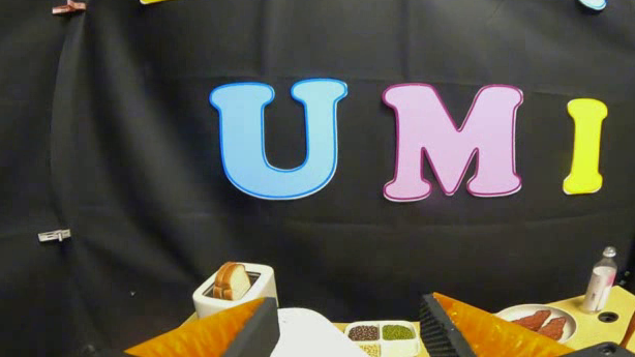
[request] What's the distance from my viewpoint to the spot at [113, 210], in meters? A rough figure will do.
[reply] The depth is 0.81 m.
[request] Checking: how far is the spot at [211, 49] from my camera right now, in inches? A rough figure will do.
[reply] Roughly 30 in from the viewpoint.
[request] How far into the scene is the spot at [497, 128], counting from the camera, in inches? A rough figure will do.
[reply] Maybe 28 in.
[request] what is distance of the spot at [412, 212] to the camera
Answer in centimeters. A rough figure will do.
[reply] I'd estimate 75 cm.
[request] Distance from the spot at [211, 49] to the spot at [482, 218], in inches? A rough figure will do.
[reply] Roughly 33 in.
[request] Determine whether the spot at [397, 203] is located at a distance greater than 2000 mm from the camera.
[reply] nope
